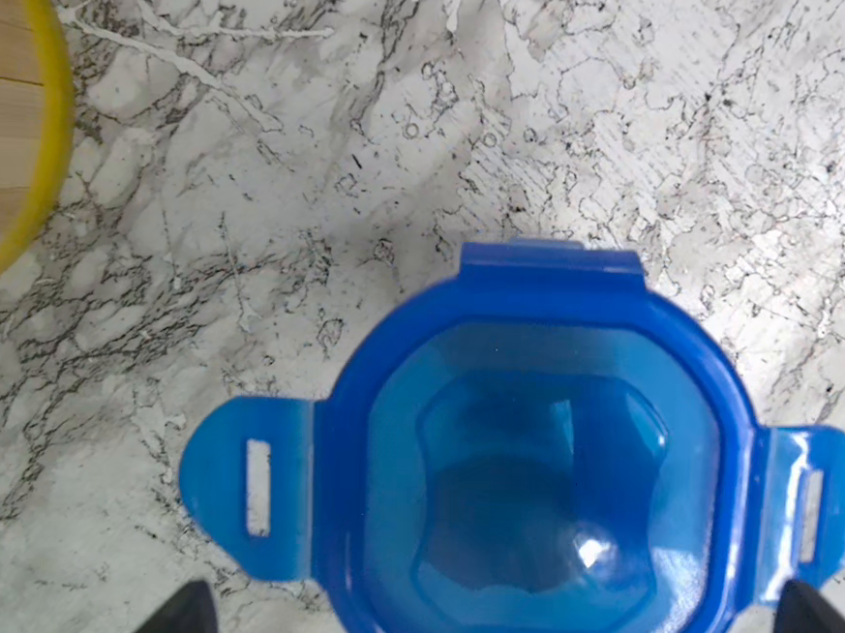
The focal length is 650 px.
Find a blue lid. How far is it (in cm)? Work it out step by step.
Position in the image: (539, 502)
Opposite edges: (342, 620), (721, 352)
Apparent size = sqrt((721 - 342)**2 + (620 - 352)**2) = 464 px
Real size ~ 8.0 cm
Distance = focal length * real size / apparent size = 650 * 8.0 / 464 = 11.2 cm
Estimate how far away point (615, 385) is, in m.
0.111
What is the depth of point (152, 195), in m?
0.249
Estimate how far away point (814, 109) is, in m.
0.250
